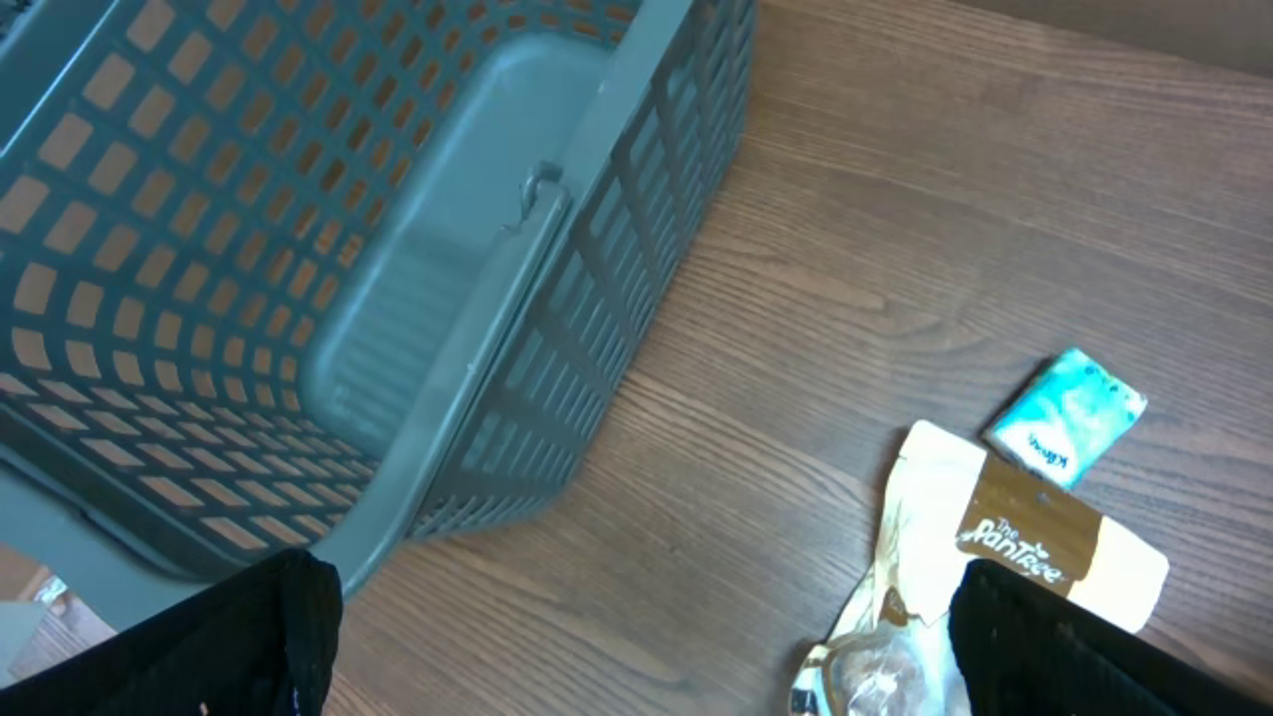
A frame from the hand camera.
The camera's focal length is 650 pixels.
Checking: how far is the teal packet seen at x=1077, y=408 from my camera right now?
37.7 cm

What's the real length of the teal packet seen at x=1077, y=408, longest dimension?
7.5 cm

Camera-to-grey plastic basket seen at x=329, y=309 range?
48.5 cm

